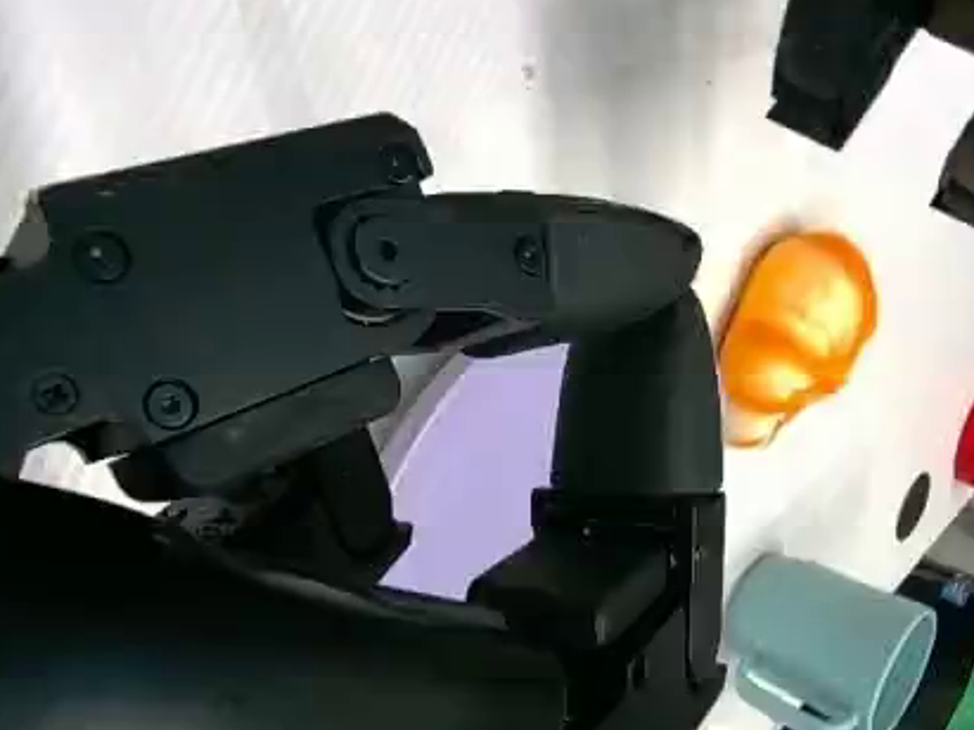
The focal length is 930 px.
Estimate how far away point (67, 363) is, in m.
0.068
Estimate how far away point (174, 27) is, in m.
0.202
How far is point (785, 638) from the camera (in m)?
0.508
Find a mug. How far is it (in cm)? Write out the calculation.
Pixel: (828, 652)
Edge pixels: (791, 729), (849, 579)
Apparent size = √((849 - 791)² + (729 - 579)²) = 161 px
Physical size ≈ 9.0 cm
Depth = focal length · physical size / apparent size = 930 · 9.0 / 161 = 52.0 cm
